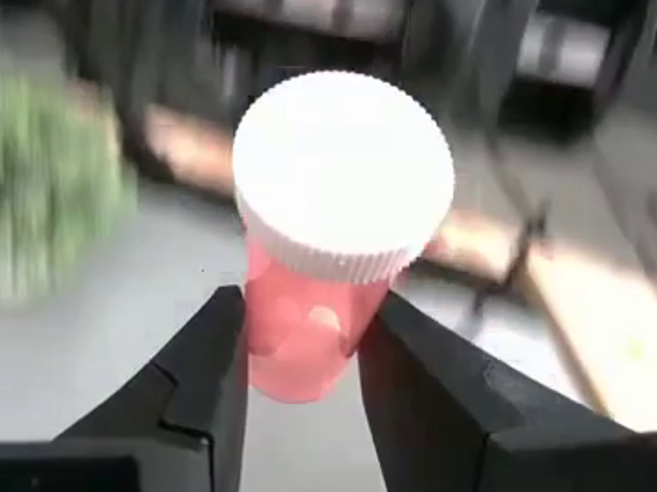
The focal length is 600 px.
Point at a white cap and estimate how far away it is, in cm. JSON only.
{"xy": [342, 149], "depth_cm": 6.8}
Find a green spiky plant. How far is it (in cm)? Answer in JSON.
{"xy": [2, 182], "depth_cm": 34.6}
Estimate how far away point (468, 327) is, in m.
0.551
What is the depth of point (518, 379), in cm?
7.2
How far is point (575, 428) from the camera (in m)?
0.060
